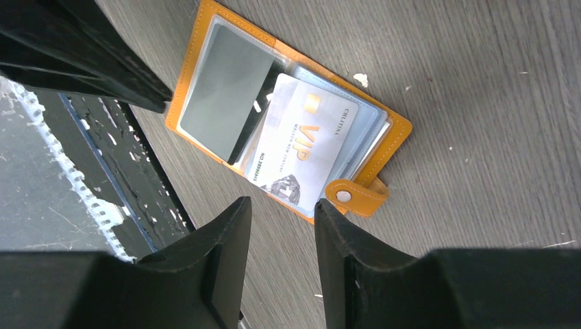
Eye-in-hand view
* **the point at (267, 129) camera range (centimetres):** 20
* **farther from lens, the point at (551, 125) or the point at (242, 40):** point at (242, 40)
* **straight-line distance the point at (267, 129) to the point at (545, 31) (centimetres):** 16
* **the point at (114, 225) distance from viewpoint (centimetres):** 32
* **the point at (518, 55) depth from viewpoint (centimetres):** 15
